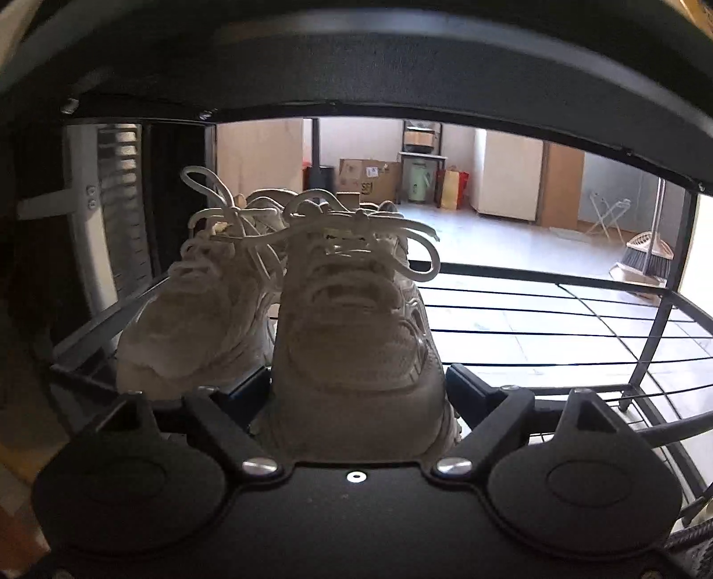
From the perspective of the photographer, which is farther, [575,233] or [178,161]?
[575,233]

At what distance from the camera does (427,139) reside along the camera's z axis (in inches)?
98.38

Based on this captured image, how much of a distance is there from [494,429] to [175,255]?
0.48m

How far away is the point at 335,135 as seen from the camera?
2515 mm

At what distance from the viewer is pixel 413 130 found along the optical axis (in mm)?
2475

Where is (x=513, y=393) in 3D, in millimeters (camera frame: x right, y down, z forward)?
(47, 30, 91)

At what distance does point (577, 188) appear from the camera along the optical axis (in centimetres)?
201.3

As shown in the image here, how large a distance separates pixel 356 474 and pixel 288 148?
0.87 metres

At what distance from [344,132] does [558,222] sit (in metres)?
1.82

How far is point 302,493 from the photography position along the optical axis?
0.05 meters

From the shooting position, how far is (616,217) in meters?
2.04

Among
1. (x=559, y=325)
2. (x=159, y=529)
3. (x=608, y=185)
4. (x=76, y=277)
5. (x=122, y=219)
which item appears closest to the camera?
(x=159, y=529)

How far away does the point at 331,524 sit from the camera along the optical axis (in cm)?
4.4

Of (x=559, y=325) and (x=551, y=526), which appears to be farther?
(x=559, y=325)

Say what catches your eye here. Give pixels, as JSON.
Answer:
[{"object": "sneakers", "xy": [357, 339]}]

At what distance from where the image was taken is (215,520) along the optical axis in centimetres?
4.2

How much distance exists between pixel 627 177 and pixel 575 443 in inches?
118.28

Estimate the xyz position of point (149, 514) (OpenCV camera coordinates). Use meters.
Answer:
(-0.035, 0.036, 0.038)
